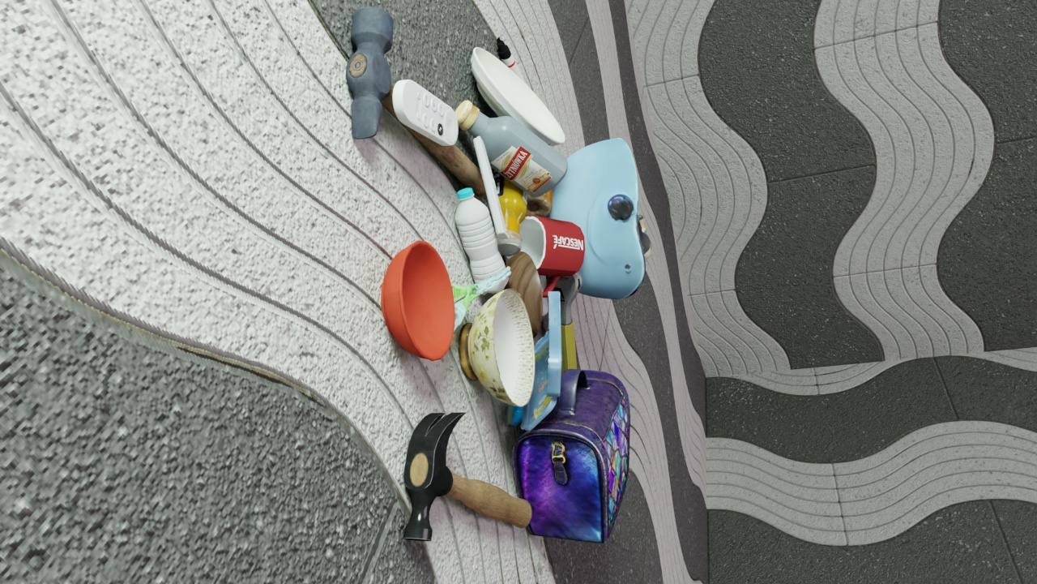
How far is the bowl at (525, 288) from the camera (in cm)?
99.7
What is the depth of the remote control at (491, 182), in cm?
93.0
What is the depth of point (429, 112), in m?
0.78
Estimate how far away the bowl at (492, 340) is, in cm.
90.3
